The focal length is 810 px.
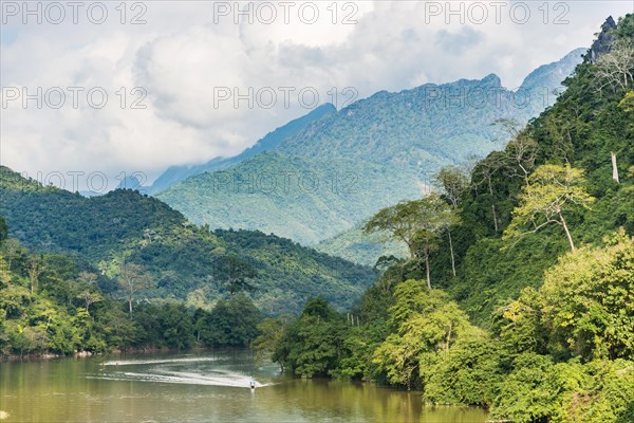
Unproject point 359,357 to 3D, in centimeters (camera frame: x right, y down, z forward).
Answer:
(287, 981, 5438)

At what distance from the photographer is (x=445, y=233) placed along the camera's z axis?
63125mm

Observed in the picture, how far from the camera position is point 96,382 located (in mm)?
58625

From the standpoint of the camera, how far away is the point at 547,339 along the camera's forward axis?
118 ft

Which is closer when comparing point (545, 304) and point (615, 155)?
point (545, 304)

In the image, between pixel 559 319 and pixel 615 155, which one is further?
pixel 615 155

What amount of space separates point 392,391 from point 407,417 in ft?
31.3

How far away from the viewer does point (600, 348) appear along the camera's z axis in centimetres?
3077

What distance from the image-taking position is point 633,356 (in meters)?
29.8

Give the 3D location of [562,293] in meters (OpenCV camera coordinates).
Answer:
(9.72, 3.24, 32.09)

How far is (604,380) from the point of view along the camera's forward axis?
94.7 feet

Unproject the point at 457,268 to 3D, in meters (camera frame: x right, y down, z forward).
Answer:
(10.42, 4.21, 60.38)

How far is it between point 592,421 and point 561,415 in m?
2.20

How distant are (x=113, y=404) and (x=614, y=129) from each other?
124ft

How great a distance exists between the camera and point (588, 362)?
1243 inches

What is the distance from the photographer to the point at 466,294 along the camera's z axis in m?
54.0

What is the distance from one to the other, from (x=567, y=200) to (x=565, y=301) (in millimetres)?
21288

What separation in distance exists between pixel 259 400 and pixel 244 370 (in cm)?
2170

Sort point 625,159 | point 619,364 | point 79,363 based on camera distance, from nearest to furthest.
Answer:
point 619,364, point 625,159, point 79,363

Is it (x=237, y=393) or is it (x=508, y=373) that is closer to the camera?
(x=508, y=373)

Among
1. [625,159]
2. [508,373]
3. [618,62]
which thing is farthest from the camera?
[618,62]

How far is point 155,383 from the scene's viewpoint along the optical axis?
57.7 metres

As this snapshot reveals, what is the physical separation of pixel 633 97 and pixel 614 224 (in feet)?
40.2
